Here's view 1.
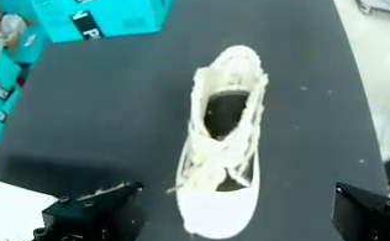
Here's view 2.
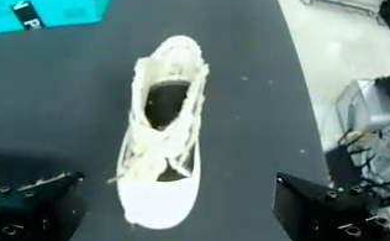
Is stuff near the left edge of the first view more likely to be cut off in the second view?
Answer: yes
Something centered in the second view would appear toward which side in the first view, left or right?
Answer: right
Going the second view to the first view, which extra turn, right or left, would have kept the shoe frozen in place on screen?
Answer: right
